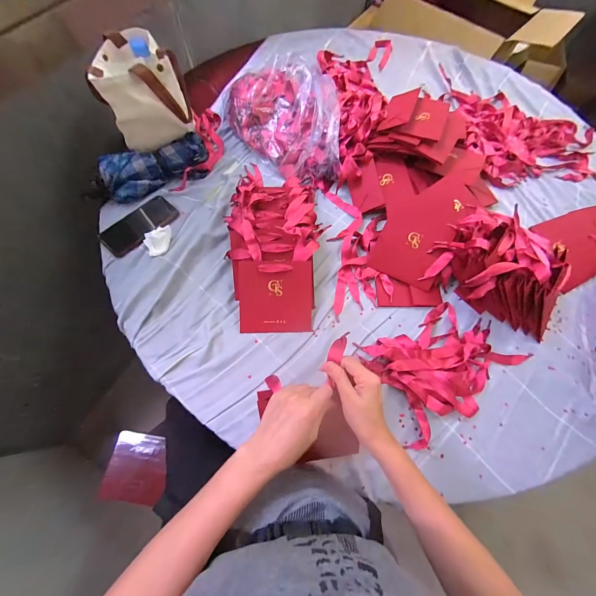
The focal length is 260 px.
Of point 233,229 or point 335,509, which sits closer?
point 335,509

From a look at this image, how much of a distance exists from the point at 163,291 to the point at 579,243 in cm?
92.8

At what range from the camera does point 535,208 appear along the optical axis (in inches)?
25.93

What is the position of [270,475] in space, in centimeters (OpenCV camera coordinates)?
(-3.0, 19.6, 29.1)

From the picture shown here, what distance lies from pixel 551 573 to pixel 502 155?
1.620 meters

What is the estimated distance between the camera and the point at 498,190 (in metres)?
0.670

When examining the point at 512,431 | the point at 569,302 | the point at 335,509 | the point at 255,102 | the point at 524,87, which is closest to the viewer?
the point at 335,509

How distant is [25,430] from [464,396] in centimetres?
89.1

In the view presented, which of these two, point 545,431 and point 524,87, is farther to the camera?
point 524,87

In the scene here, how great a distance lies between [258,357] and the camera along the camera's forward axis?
502 millimetres

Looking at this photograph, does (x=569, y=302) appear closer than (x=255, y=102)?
Yes

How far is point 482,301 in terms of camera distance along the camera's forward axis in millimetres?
536

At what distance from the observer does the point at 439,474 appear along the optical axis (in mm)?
440

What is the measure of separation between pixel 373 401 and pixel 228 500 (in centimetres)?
19.5

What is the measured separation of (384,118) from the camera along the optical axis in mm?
607

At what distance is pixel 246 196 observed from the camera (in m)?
0.561

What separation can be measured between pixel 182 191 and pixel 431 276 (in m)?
0.603

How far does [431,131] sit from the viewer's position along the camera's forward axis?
0.591 metres

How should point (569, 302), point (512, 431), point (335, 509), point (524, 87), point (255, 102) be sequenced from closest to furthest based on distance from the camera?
point (335, 509) → point (512, 431) → point (569, 302) → point (255, 102) → point (524, 87)

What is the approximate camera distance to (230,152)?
0.679m

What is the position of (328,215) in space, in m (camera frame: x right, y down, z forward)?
(0.073, -0.199, 0.638)

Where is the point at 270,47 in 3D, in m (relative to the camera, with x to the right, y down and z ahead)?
(-0.089, -0.806, 0.849)

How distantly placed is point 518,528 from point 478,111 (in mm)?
1577
